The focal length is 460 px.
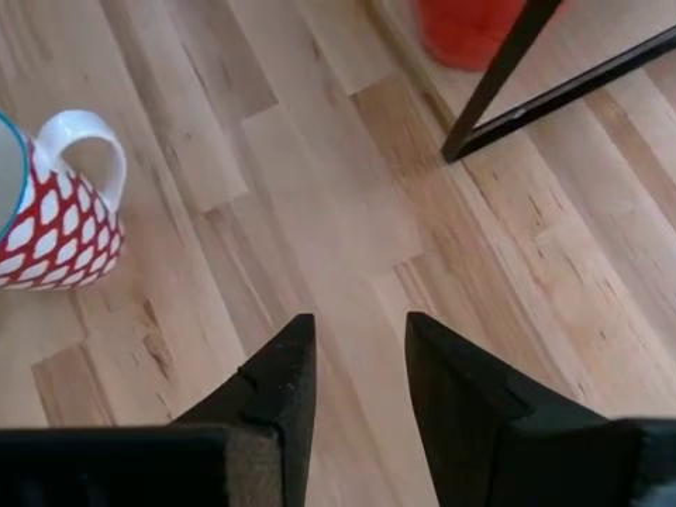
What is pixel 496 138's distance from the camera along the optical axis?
29.6cm

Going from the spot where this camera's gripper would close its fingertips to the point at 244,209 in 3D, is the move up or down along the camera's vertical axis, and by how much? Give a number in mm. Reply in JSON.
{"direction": "up", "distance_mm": 48}

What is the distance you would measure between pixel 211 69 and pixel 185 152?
0.065 meters

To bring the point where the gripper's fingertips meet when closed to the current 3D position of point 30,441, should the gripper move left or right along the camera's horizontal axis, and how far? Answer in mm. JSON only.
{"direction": "left", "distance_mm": 30}

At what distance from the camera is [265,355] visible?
0.080 meters

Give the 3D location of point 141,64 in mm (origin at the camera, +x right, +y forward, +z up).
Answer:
(-145, 328, 139)

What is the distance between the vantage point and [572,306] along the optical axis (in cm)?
27.5

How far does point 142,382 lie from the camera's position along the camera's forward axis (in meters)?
0.280

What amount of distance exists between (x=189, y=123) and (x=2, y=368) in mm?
204

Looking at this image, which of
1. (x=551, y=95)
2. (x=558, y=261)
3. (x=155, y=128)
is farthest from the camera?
(x=155, y=128)

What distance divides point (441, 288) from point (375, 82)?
0.147 meters

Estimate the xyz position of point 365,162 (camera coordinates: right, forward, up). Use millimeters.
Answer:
(18, 302, 60)

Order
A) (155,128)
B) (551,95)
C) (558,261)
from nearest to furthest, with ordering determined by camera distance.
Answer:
(551,95) < (558,261) < (155,128)

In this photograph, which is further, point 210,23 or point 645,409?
point 210,23

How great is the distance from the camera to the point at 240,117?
0.314 m

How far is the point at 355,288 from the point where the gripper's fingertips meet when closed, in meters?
0.175

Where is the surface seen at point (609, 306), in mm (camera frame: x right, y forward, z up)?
(160, 274, -31)

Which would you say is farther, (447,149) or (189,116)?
(189,116)

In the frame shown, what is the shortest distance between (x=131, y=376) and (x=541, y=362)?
9.79 inches

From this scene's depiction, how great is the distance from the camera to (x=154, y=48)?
330mm

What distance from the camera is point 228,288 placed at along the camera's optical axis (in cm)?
28.9

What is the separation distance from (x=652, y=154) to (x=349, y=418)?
0.820ft

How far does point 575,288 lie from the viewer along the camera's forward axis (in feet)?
0.910

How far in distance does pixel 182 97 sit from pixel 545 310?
10.98 inches

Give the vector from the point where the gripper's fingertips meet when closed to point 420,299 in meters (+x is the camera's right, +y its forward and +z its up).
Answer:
(0.043, 0.172, -0.009)

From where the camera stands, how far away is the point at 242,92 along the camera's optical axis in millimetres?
318

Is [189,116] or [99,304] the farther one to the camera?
[189,116]
